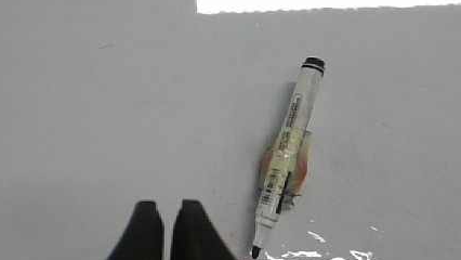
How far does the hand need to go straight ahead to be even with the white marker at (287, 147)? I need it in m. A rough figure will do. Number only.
0.21
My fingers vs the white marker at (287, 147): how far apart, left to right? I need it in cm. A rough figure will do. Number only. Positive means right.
8
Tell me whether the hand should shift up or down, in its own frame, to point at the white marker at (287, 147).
down
